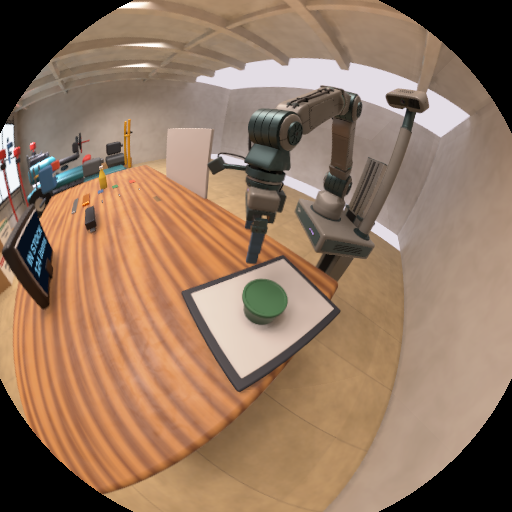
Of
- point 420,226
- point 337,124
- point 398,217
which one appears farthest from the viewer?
point 398,217

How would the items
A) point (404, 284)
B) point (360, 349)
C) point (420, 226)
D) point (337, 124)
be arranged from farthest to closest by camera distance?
point (420, 226) → point (404, 284) → point (360, 349) → point (337, 124)

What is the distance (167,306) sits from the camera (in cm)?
34.7

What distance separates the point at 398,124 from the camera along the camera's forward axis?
94.62 inches

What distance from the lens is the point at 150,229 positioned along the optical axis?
1.778 ft

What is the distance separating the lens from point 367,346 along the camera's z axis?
118.9 centimetres

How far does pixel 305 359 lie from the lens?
107.2 centimetres

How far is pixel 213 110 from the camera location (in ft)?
17.170

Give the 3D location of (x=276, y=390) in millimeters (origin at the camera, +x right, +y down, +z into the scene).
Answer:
(134, 879, 872)

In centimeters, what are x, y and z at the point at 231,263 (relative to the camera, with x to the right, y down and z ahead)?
(-7.2, 2.2, 49.6)

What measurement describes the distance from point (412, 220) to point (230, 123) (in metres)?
7.591

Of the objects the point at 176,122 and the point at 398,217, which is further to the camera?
the point at 176,122

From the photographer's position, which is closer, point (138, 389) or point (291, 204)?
point (138, 389)

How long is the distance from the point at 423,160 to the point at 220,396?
18.578ft

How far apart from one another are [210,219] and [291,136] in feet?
1.691

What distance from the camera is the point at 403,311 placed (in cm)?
158.1

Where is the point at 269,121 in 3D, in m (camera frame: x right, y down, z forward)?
(0.019, -0.190, 0.189)

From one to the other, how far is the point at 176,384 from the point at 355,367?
56.24 inches

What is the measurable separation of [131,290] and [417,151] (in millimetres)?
5734

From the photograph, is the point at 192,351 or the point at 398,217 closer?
the point at 192,351

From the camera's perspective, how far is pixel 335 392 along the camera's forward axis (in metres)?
0.869

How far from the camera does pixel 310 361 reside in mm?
1062

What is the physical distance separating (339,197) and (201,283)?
683 mm
